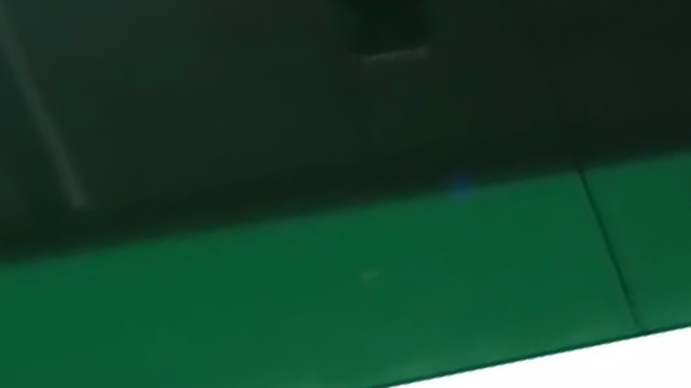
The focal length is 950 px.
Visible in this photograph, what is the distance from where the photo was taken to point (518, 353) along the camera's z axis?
41.9 cm

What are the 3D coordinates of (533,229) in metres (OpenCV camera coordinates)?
(0.090, 0.017, 0.449)

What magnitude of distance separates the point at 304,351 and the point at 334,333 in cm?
1.5

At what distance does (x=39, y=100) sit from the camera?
846mm

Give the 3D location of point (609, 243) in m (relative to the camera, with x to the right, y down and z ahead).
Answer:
(0.127, 0.024, 0.449)

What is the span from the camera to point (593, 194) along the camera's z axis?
18.34 inches

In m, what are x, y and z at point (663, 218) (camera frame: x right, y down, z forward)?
(0.155, 0.012, 0.452)

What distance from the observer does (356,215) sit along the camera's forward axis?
1.455 feet

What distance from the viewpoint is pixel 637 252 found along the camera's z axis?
445 mm

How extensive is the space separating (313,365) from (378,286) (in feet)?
0.145

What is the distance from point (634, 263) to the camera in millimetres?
441

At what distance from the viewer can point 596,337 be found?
0.412m

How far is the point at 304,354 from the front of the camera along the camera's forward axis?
1.396ft

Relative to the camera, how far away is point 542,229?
0.450 metres
